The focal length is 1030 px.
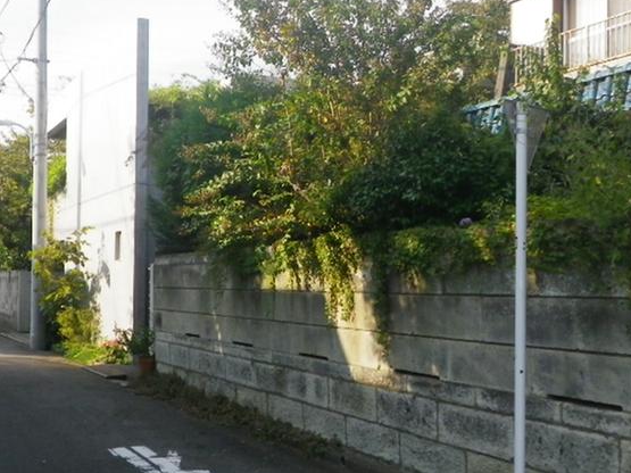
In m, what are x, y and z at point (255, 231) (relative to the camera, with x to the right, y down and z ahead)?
(-0.70, -0.06, 11.90)

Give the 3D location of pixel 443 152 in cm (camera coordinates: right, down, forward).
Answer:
(117, -76, 948)

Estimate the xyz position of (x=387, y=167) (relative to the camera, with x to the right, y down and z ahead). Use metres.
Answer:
(0.66, -0.64, 9.63)

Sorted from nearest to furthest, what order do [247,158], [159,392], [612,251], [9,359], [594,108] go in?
[612,251] → [594,108] → [247,158] → [159,392] → [9,359]

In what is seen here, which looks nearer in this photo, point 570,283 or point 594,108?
point 570,283

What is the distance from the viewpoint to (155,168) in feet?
52.8

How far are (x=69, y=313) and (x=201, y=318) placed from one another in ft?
31.2

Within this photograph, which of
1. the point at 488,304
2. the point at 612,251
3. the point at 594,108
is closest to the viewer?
the point at 612,251

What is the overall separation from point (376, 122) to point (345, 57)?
111 centimetres

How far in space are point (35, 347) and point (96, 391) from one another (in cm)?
913

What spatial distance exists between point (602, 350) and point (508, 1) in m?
13.0

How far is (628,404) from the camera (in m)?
6.69

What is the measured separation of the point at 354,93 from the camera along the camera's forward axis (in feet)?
36.0

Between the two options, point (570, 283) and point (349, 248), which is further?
point (349, 248)

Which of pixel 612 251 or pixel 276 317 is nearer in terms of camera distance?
pixel 612 251

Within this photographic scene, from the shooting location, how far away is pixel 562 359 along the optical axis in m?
7.28

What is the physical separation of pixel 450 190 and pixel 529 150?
7.44 ft

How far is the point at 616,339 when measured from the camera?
682cm

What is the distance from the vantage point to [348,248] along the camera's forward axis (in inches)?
399

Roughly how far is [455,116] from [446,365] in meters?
2.80

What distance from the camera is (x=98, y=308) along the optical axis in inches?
893

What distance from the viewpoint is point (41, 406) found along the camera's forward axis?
45.4 ft

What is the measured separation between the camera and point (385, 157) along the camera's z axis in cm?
988
